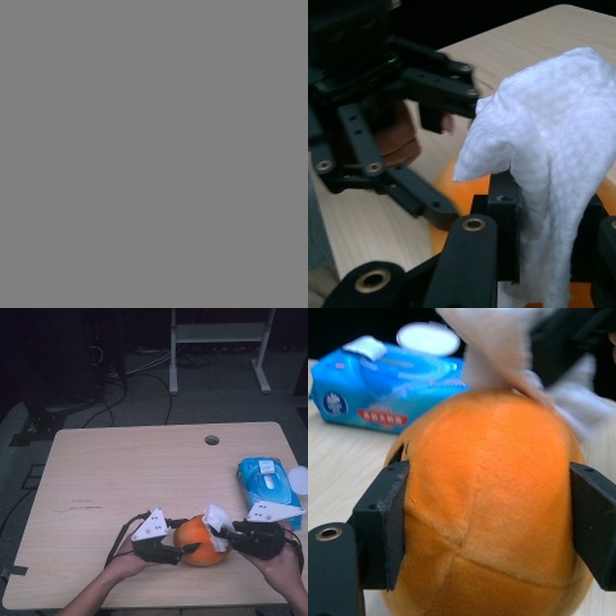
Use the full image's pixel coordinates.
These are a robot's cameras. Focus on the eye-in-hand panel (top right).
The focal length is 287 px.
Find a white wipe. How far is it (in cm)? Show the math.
Pixel: (554, 157)
Edge pixels: (461, 151), (590, 198)
Apparent size = √((590 − 461)² + (198 − 151)²) = 137 px
True size ≈ 4.2 cm
Depth = focal length × true size ÷ apparent size = 287 × 4.2 ÷ 137 = 8.8 cm
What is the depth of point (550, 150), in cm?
8.2
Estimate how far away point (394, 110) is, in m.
0.200
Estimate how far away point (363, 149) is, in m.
0.143
